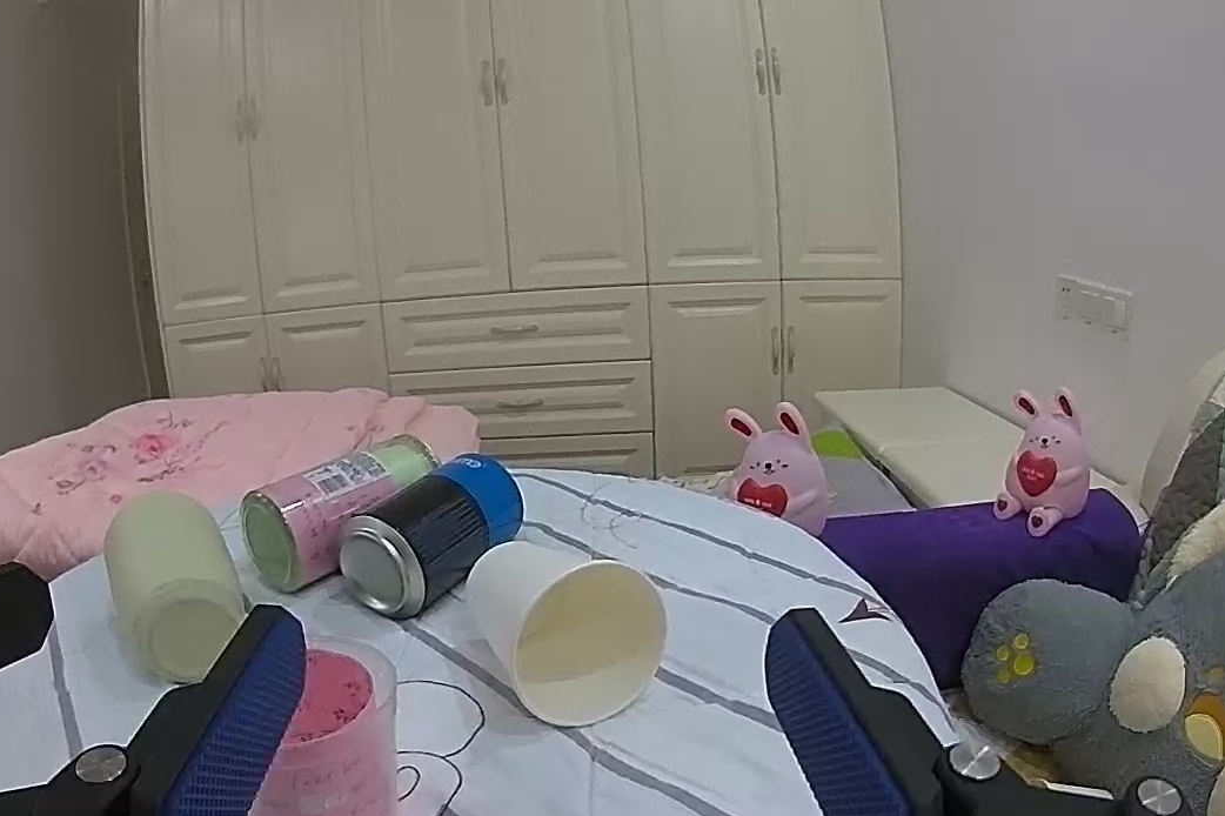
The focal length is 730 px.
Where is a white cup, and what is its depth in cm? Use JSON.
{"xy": [575, 629], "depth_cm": 29.2}
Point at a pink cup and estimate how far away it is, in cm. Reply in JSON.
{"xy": [326, 798], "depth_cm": 20.2}
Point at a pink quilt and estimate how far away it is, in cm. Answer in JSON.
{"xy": [46, 502], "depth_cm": 97.6}
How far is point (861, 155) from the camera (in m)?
1.91
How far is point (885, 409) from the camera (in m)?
1.59
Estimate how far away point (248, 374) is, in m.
2.22
